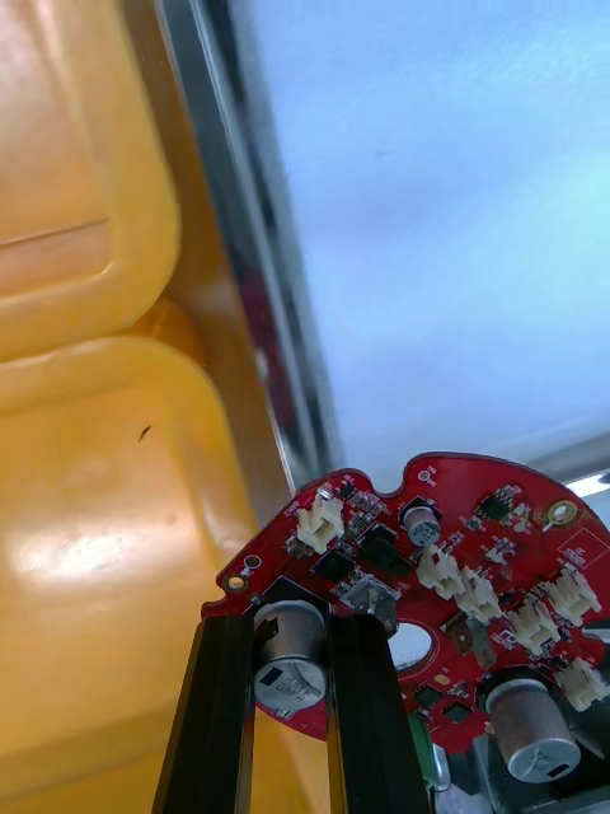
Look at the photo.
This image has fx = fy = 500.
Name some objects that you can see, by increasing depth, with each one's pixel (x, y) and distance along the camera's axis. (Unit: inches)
- yellow plastic bin: [89, 221]; 6.7 in
- yellow plastic bin: [122, 500]; 8.8 in

